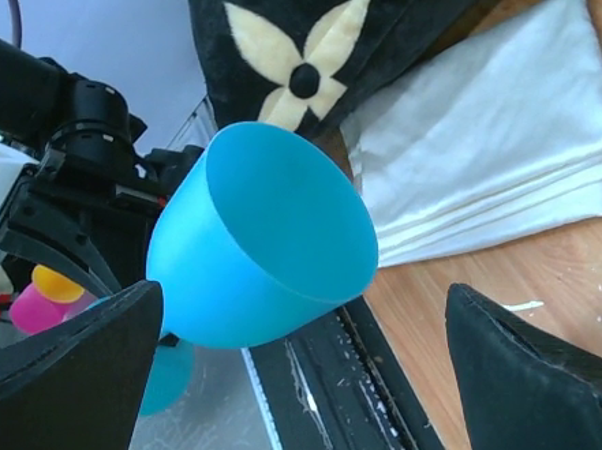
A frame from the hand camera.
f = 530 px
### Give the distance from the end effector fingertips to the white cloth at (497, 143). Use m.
0.33 m.

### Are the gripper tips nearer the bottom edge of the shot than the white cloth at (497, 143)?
Yes.

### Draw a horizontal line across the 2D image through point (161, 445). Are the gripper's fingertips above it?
Yes.

